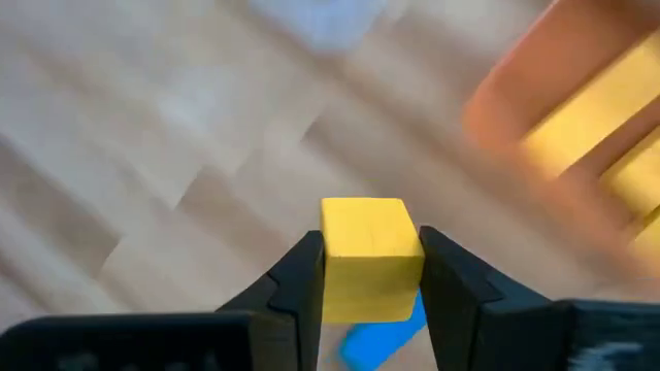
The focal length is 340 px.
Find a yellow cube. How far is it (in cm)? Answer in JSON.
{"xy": [374, 251], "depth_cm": 9.1}
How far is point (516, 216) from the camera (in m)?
0.219
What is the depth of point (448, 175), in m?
0.222
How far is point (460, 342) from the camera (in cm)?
6.6
